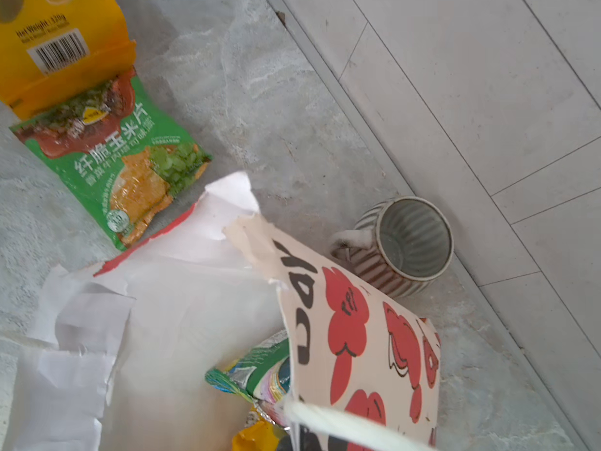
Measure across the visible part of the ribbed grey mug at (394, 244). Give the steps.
Real size: about 9.3 cm
Endpoints: (368, 209), (425, 287)
Apparent size = sqrt((425 - 368)^2 + (287 - 209)^2) = 97 px
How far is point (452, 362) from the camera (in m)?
0.399
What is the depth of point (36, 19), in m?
0.288
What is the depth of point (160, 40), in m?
0.389
